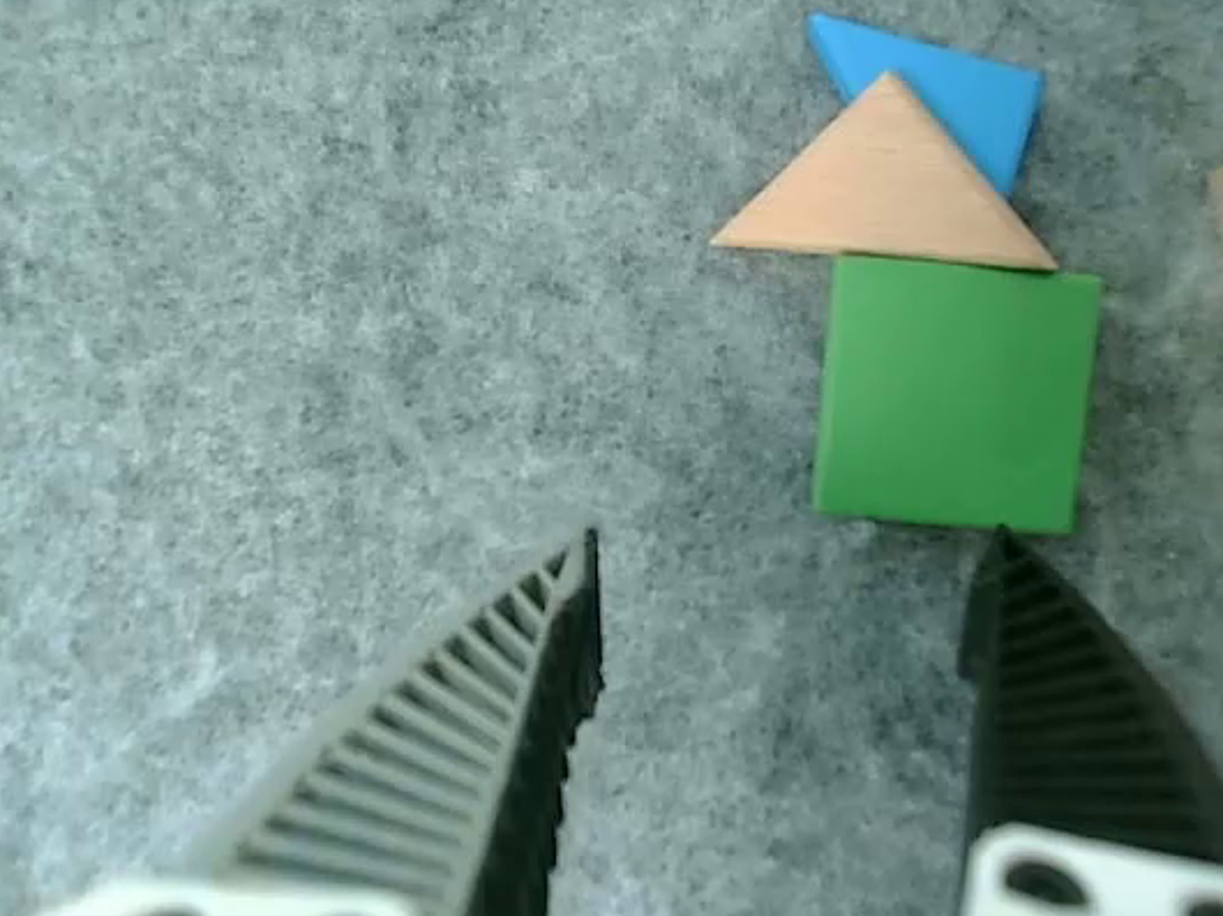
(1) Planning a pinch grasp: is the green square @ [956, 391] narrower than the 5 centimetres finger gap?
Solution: yep
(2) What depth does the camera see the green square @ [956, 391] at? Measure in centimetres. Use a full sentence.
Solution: The camera sees the green square @ [956, 391] at a depth of 12.6 centimetres.
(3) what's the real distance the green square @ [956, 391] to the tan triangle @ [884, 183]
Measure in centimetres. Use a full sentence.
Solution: A string stretched from the green square @ [956, 391] to the tan triangle @ [884, 183] would measure 2.7 centimetres.
